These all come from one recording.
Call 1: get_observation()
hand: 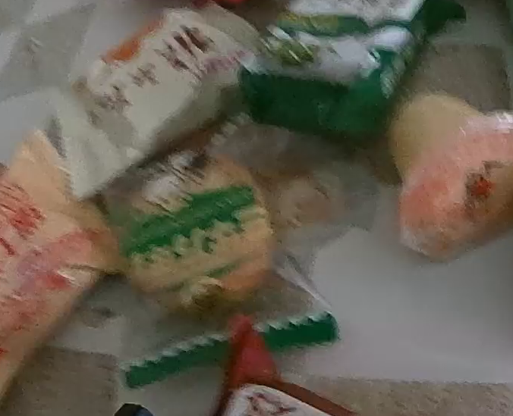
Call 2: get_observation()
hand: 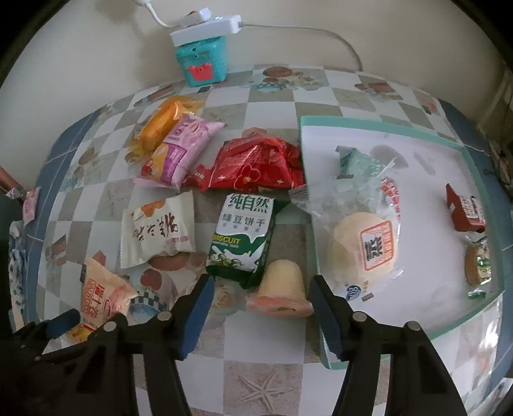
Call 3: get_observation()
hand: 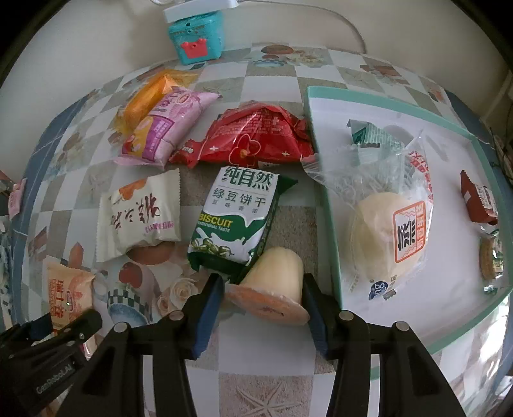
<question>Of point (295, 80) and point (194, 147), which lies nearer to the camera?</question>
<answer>Pretty sure it's point (194, 147).</answer>
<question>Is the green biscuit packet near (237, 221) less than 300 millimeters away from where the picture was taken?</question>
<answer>Yes</answer>
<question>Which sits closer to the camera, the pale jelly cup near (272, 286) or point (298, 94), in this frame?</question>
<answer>The pale jelly cup near (272, 286) is closest.</answer>
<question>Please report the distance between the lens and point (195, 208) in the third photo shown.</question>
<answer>146 millimeters, roughly.</answer>
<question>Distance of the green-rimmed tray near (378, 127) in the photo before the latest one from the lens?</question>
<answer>Around 182 millimeters.</answer>
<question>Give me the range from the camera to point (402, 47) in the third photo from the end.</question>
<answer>134 millimeters or so.</answer>
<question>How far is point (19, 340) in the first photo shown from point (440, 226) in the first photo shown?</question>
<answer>Around 143 millimeters, point to point.</answer>
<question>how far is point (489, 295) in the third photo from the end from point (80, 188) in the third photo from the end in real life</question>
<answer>Around 143 millimeters, point to point.</answer>
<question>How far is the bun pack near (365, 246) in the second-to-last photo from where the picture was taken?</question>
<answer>Somewhere near 109 millimeters.</answer>
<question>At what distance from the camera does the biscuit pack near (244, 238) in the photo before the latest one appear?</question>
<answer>About 145 millimeters from the camera.</answer>
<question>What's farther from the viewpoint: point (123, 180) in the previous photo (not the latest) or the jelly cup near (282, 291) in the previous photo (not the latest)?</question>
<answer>point (123, 180) in the previous photo (not the latest)</answer>
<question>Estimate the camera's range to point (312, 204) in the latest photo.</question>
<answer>Roughly 142 millimeters.</answer>
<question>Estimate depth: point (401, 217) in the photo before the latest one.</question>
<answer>164 millimeters.</answer>
